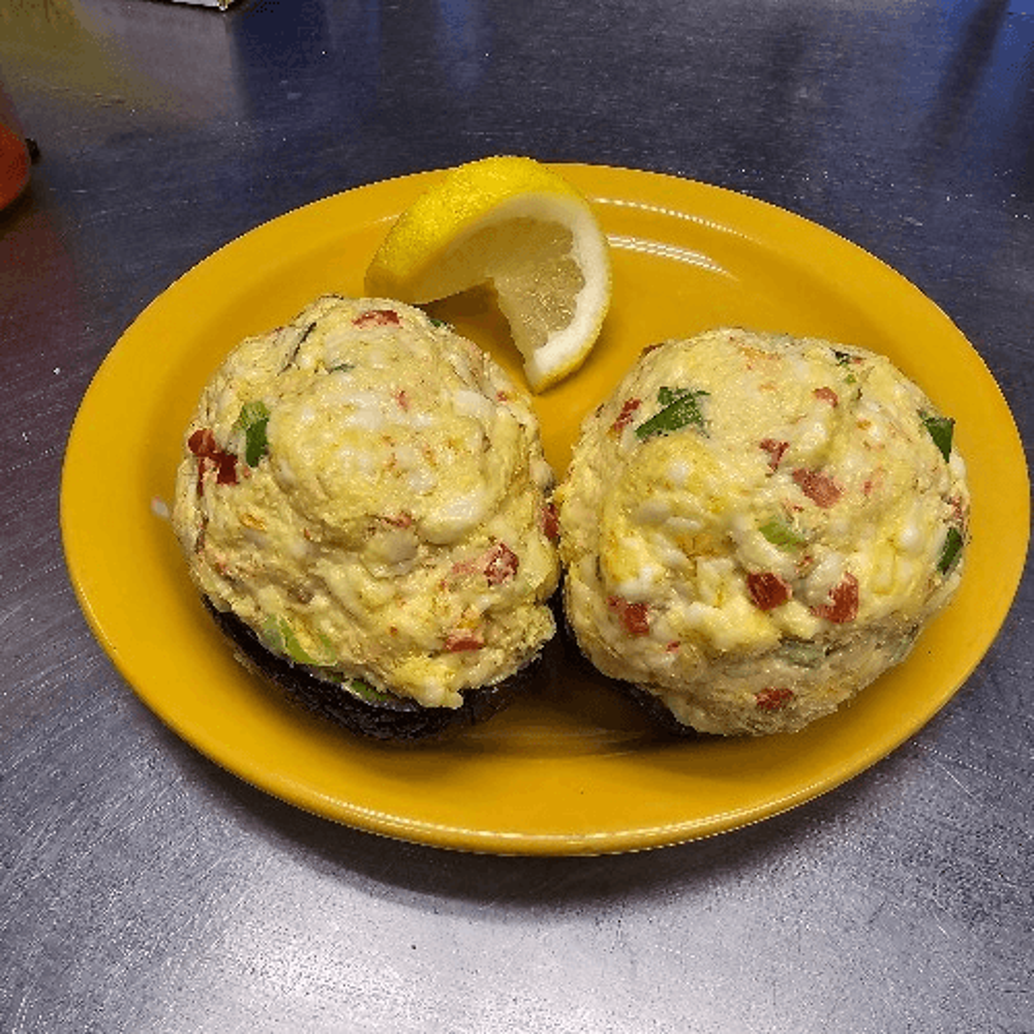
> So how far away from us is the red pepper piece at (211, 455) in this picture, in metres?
Around 0.406 m.
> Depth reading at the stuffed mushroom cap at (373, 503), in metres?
The camera is 0.379 m from the stuffed mushroom cap at (373, 503).
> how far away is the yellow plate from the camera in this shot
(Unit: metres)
It's about 0.437 m away.
